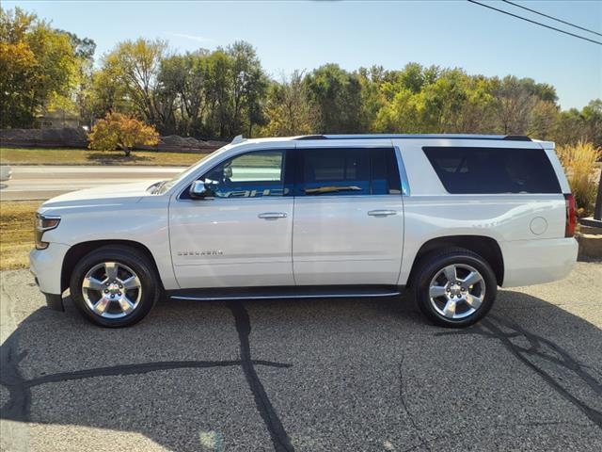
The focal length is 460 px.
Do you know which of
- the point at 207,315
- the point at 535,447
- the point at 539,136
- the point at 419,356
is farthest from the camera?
the point at 539,136

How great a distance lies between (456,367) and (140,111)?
55661mm

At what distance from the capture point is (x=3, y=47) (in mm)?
39594

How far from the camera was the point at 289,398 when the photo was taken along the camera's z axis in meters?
3.26

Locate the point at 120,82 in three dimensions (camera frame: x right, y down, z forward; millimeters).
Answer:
(-20166, -16059, 51656)

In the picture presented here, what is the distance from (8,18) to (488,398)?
52.0 metres

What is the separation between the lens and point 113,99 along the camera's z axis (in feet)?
176

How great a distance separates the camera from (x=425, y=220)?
4418 millimetres

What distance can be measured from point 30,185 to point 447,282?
17.2 m

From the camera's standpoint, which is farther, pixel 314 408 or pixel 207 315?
pixel 207 315

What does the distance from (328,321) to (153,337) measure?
170cm

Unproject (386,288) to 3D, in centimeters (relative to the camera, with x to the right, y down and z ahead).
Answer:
(85, 62, 458)

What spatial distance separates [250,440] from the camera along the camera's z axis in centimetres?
280

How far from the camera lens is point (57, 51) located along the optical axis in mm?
46125

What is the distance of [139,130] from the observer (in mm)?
34656

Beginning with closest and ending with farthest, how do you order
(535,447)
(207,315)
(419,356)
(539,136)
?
(535,447) → (419,356) → (207,315) → (539,136)

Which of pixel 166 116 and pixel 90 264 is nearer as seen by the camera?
pixel 90 264

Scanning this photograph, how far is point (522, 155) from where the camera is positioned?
4660 millimetres

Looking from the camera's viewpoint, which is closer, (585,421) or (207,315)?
(585,421)

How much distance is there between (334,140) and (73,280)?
282 centimetres

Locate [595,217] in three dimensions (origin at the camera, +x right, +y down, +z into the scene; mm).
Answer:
(5080, -138, 7949)

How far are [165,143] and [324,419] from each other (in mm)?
43059

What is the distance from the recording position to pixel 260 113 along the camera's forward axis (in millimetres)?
52969
